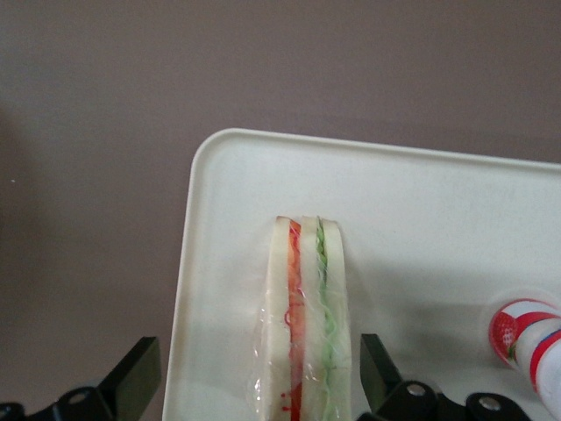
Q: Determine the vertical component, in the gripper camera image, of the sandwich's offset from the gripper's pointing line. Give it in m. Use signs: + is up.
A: -0.012
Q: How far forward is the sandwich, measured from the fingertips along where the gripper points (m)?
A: 0.022
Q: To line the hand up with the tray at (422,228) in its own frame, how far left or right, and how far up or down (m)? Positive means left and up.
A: -0.113, 0.029
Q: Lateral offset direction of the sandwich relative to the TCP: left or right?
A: right
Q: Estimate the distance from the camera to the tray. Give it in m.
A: 0.246
